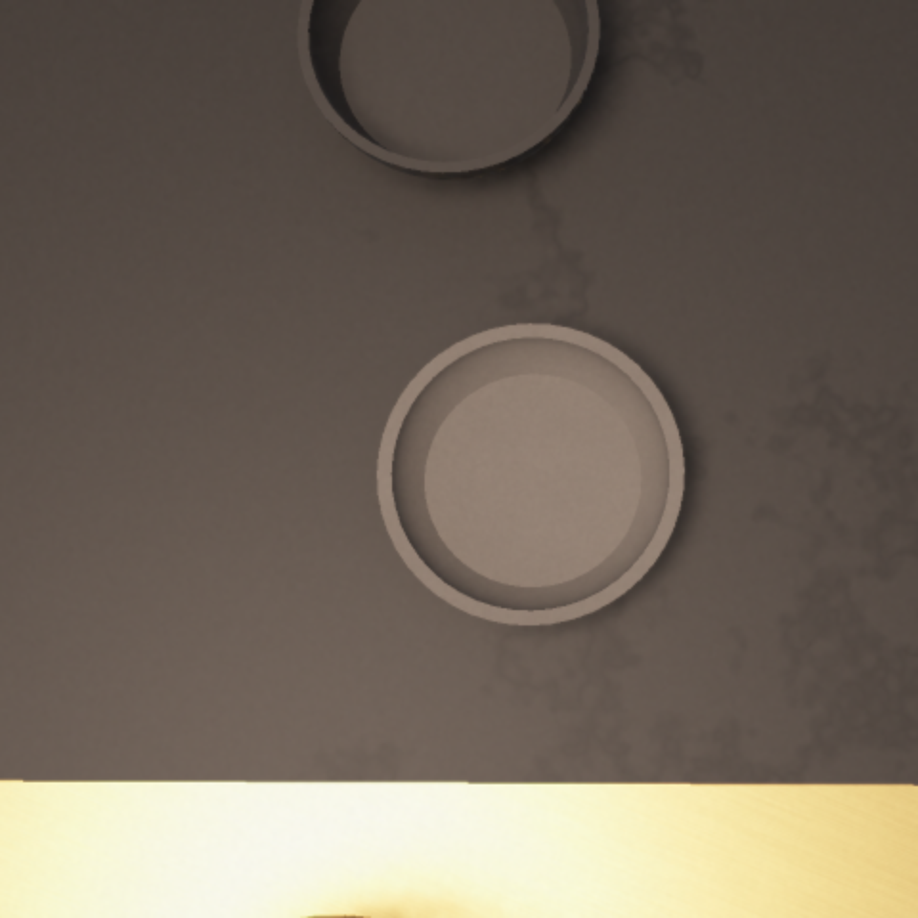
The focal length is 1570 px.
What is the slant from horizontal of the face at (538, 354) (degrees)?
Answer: Around 53 deg.
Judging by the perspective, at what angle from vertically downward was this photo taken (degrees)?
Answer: Around 13 deg.
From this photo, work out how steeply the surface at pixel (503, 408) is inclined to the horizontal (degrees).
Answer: Around 0 deg.
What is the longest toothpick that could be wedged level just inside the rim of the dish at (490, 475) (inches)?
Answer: Around 2.0 in.
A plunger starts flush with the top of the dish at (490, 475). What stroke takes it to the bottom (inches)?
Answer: Around 0.3 in.
